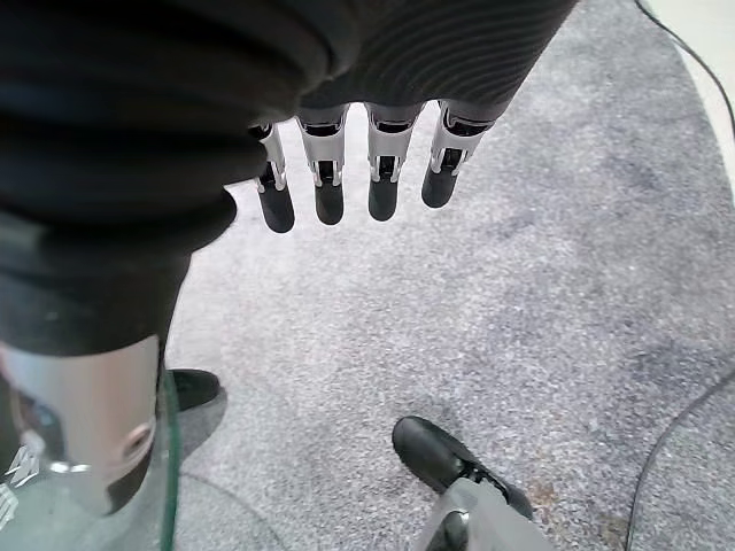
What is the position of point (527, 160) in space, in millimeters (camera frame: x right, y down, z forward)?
(339, -253, 696)

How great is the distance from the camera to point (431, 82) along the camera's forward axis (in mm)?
89

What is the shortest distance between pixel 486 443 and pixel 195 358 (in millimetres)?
513

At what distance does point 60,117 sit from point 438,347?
592 mm

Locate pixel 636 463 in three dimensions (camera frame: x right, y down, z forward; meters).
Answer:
(0.375, 0.224, 0.475)

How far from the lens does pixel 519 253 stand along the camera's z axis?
629 millimetres

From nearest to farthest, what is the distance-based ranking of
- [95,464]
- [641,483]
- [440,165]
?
1. [95,464]
2. [440,165]
3. [641,483]

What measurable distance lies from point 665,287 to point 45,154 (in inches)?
28.67

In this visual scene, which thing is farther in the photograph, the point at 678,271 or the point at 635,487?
the point at 678,271

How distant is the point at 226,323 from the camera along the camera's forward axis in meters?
0.688

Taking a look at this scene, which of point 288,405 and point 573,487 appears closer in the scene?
point 573,487

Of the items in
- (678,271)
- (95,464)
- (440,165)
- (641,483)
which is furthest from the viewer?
(678,271)

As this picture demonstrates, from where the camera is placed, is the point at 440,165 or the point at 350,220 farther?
the point at 350,220

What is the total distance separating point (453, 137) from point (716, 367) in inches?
24.07

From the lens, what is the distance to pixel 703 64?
0.720m

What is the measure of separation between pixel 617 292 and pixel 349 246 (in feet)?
1.464

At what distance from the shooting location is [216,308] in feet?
2.308

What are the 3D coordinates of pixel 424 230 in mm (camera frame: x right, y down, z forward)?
(139, -117, 681)

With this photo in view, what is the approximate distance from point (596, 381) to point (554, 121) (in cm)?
51.0

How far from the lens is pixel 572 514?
0.468 m

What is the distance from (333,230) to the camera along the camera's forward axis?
0.719 m

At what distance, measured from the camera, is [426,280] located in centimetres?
64.2

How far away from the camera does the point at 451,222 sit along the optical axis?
0.676 m
